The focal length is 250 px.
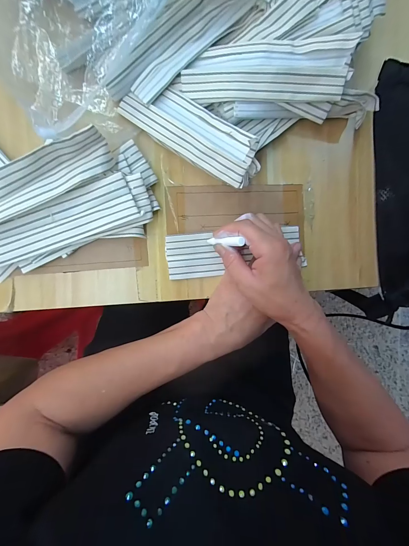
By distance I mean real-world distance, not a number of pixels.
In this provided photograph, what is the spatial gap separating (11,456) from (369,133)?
51.5cm

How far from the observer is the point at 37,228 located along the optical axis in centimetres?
27.2

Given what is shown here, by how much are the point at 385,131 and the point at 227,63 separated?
214mm

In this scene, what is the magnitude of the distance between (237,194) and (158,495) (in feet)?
0.961

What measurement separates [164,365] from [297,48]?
357 mm

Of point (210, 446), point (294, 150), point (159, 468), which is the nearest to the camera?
point (159, 468)

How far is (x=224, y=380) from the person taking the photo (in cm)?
42.7

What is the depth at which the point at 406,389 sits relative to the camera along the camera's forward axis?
47.65 inches

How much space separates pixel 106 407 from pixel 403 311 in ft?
4.525

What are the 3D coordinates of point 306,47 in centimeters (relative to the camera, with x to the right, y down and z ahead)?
(10.4, -22.8, 25.8)

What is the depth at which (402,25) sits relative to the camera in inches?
13.12

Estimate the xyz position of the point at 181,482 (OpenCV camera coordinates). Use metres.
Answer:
(-0.016, 0.145, 0.177)

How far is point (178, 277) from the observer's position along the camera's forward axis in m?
0.311

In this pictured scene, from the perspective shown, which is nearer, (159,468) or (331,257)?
(159,468)

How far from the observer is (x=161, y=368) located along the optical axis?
0.897 feet

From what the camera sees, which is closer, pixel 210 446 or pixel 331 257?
pixel 210 446

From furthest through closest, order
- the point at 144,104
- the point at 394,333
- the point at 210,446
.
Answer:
the point at 394,333, the point at 144,104, the point at 210,446

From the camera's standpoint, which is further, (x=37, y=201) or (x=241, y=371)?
(x=241, y=371)

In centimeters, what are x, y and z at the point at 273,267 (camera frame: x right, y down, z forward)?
(6.5, -0.5, 23.7)

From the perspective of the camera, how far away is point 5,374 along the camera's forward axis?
47.5cm

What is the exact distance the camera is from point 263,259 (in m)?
0.240

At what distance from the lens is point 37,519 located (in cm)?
15.7

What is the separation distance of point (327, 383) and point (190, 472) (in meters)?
0.169
